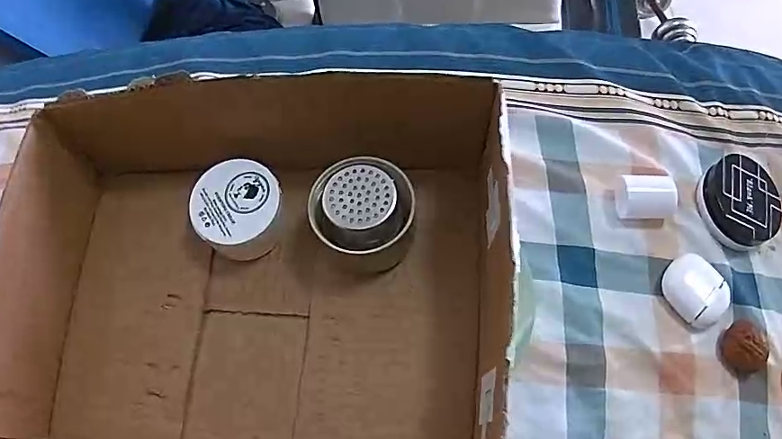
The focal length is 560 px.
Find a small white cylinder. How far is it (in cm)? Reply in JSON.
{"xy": [645, 197], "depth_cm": 35.7}
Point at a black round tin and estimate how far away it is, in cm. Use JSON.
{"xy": [741, 201], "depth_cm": 33.5}
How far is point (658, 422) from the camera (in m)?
0.33
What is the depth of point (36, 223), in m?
0.39
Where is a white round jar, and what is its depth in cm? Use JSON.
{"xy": [233, 208], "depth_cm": 39.4}
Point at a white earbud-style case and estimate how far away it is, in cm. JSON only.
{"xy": [696, 291], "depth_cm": 33.4}
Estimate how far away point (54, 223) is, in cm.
41.0
